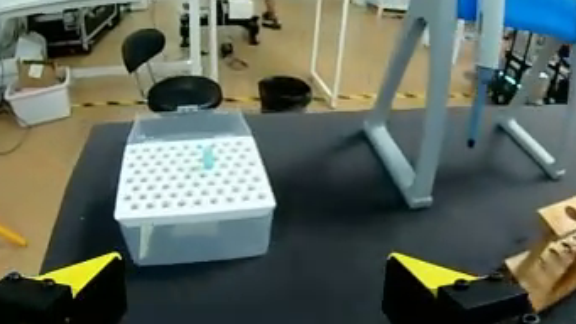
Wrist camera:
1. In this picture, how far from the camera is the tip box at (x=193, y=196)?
28.4 cm
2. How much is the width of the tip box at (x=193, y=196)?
13.0 cm
